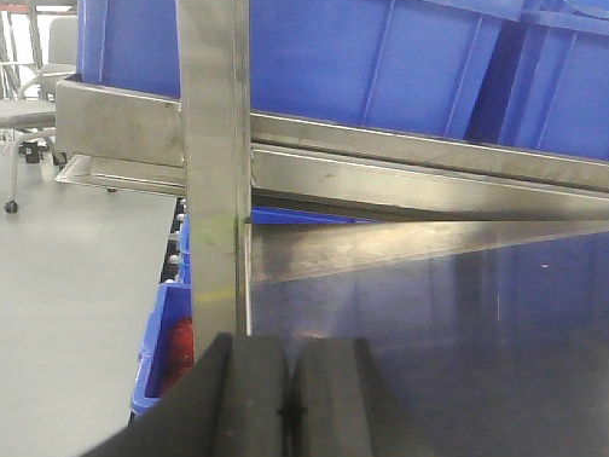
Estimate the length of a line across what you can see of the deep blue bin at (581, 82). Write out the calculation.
Actual span ≈ 14.9 cm
Opposite edges: (571, 153), (591, 18)
Span in the image = √((591 − 571)² + (153 − 18)²) = 136 px
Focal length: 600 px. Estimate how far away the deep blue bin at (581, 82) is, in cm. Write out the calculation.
Depth = focal length × actual span ÷ span in the image = 600 × 14.9 ÷ 136 = 65.7 cm
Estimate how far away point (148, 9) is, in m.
0.62
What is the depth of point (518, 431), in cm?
30.9
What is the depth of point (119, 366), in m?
1.72
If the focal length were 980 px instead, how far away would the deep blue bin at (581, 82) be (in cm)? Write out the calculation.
Depth = focal length × actual span ÷ span in the image = 980 × 14.9 ÷ 136 = 107.4 cm
